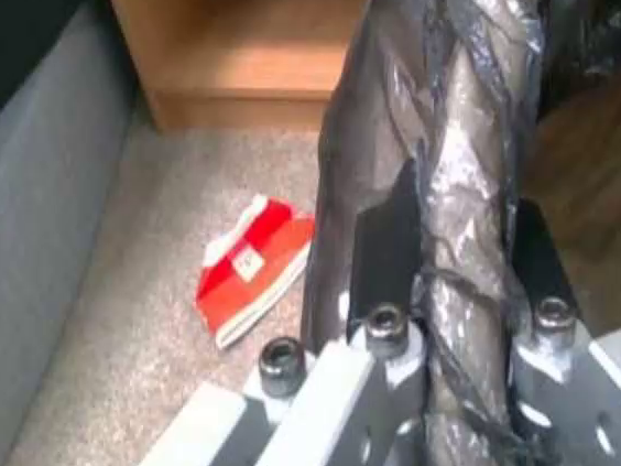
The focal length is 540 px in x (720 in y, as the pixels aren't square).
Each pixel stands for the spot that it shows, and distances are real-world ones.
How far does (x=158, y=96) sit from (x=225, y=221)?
7.92 inches

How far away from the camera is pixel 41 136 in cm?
66.9

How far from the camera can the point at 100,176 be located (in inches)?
30.99

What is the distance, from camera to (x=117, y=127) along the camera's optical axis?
0.835 meters

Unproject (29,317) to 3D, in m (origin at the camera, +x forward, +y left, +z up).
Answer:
(0.649, 0.306, -0.068)

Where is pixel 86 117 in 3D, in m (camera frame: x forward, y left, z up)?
(0.757, 0.294, 0.118)

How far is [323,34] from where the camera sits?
2.678ft

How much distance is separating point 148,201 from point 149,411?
25.1 centimetres

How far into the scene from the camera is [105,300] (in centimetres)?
71.0

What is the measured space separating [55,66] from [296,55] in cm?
31.1

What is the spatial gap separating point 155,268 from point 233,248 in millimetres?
119

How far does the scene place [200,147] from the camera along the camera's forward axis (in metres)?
0.826

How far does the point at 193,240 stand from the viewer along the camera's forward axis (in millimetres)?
734

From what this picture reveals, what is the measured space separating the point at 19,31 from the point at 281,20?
0.360m

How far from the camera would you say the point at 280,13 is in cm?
86.1

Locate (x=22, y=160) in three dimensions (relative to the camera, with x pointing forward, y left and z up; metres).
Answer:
(0.639, 0.314, 0.062)

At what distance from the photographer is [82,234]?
2.430 feet

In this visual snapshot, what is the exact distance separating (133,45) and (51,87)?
132 mm
